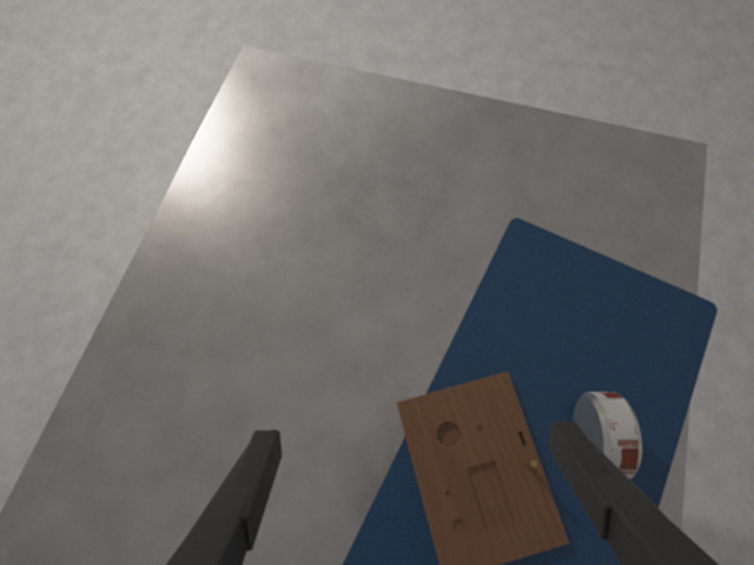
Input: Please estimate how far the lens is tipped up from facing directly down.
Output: ~20°
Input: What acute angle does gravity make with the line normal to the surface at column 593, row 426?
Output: ~90°
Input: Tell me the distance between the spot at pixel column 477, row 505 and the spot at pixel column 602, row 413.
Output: ~6 in
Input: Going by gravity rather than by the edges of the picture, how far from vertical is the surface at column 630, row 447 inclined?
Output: ~73°
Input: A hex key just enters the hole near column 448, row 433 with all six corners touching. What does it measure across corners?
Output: ~1 in
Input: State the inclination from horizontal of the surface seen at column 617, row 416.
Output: ~22°
